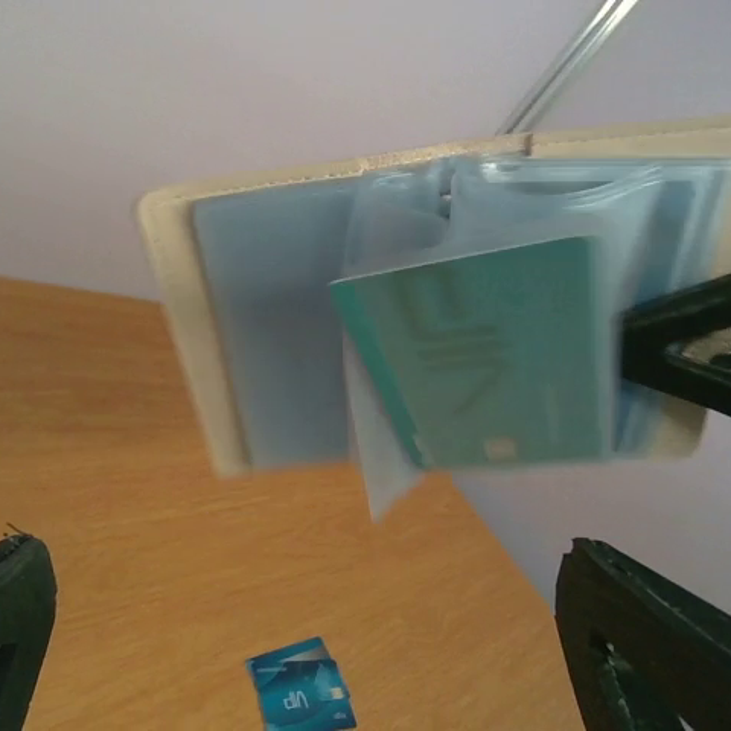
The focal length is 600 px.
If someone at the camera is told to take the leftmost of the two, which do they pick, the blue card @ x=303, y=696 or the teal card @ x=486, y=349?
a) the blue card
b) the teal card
a

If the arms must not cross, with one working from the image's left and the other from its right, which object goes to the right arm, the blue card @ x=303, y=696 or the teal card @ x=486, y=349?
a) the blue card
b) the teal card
b

